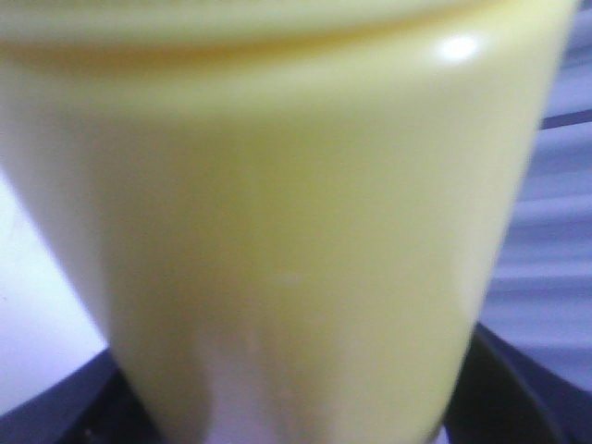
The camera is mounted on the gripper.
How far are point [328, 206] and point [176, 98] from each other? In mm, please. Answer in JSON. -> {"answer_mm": 29}
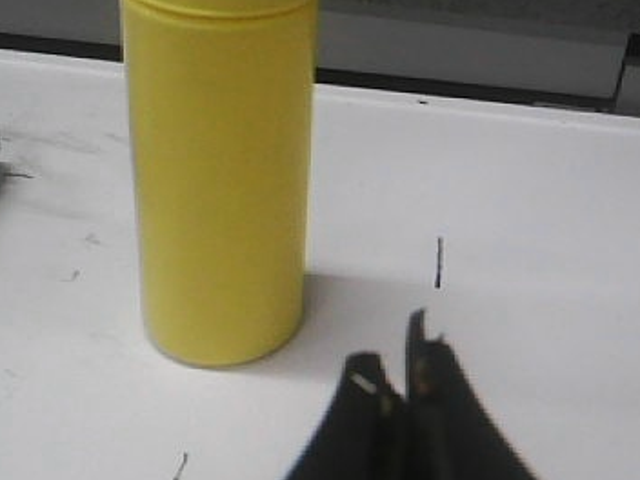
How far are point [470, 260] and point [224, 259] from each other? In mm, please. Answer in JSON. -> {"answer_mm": 140}
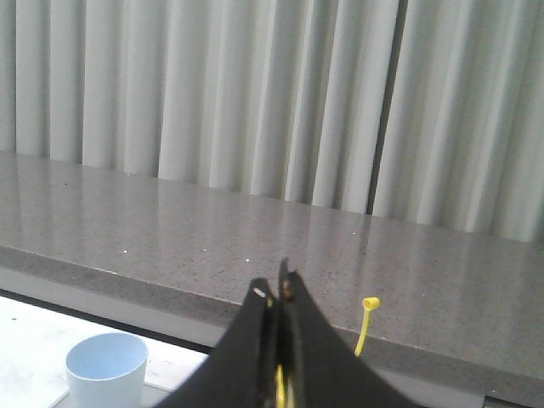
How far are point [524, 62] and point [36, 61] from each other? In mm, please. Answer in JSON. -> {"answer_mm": 1265}
